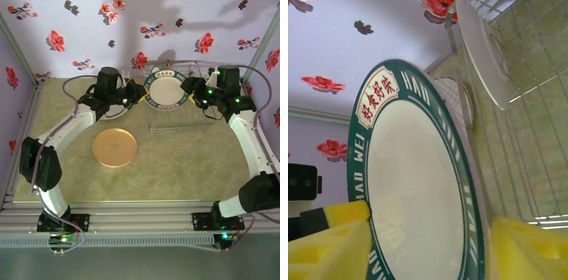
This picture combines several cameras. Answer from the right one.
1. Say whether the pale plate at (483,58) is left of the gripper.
no
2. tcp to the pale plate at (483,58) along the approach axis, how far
9 inches
